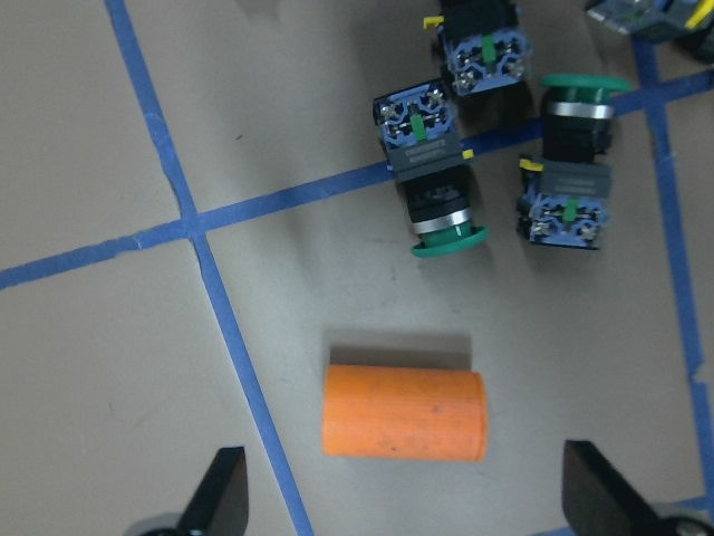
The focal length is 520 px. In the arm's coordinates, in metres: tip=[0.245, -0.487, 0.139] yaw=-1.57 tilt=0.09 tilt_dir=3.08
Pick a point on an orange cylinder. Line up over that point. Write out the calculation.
Orange cylinder: pixel (417, 413)
Where the gripper would land: (385, 327)
Offset right in the image ~ 0.014 m
Offset up in the image ~ -0.030 m
Image right, in the arm's axes = (cos(yaw), sin(yaw)) = (cos(-1.57), sin(-1.57)) = (0.001, -1.000)
Image up, in the arm's axes = (-sin(yaw), cos(yaw)) = (1.000, 0.001)
Move = offset right * image right + offset up * image up = 0.014 * (0.001, -1.000) + (-0.030) * (1.000, 0.001) = (-0.030, -0.014) m
Target = tip + move = (0.245, -0.487) + (-0.030, -0.014) = (0.215, -0.501) m
Length of the move = sqrt((-0.030)**2 + (-0.014)**2) = 0.033 m
Lined up to begin with (within 0.02 m)? 0.033 >= 0.02, so no
